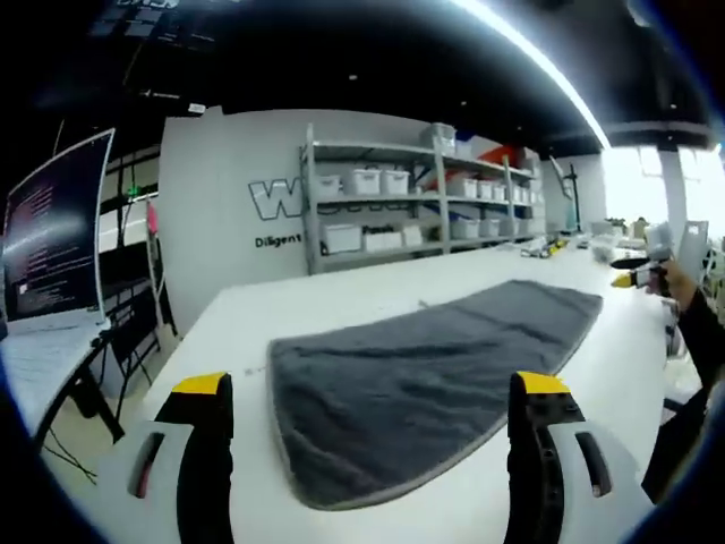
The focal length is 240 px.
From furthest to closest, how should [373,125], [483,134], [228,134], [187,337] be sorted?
[483,134] > [373,125] > [228,134] > [187,337]

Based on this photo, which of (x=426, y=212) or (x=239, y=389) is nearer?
(x=239, y=389)

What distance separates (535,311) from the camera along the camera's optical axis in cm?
41.4

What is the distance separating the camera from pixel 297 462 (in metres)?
0.15

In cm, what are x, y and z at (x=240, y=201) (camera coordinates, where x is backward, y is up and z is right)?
(-230.7, 76.5, -137.9)

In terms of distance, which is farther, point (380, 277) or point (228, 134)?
point (228, 134)

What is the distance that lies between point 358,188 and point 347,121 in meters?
1.28

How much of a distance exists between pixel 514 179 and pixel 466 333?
4.71 m

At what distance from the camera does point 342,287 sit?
810 mm

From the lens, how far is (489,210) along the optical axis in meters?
3.82

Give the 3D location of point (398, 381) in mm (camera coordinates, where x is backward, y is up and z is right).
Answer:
(-262, -131, 38)

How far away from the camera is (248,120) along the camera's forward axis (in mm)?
2176

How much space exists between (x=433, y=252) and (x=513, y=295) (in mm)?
2819

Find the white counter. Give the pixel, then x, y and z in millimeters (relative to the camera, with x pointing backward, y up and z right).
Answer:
[374, 300], at (-632, -79, 21)

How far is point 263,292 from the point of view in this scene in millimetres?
820

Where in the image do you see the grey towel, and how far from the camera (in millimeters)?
(419, 368), 280 millimeters

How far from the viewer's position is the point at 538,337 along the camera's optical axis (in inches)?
11.85

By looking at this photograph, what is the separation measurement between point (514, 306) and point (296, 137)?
2870 millimetres

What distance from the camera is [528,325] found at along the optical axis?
0.35 m
